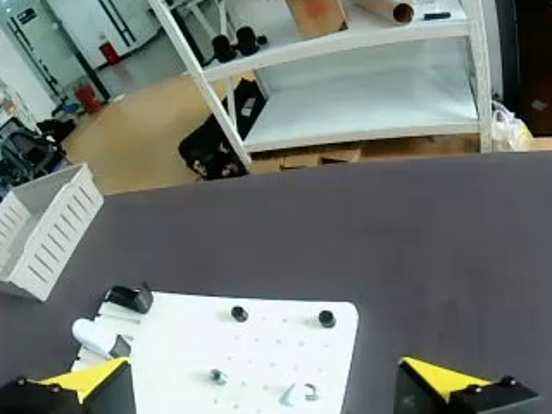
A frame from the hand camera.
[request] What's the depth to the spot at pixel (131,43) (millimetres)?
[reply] Estimated at 3596 millimetres.
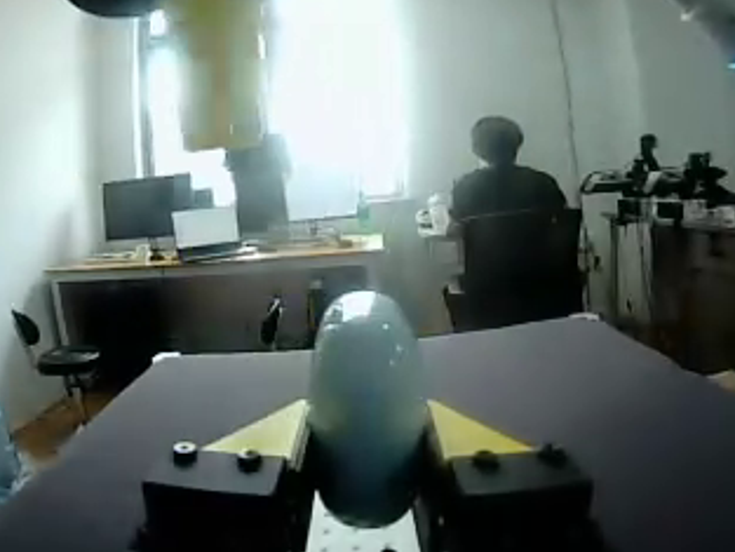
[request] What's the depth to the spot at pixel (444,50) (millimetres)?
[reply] Estimated at 2670 millimetres.
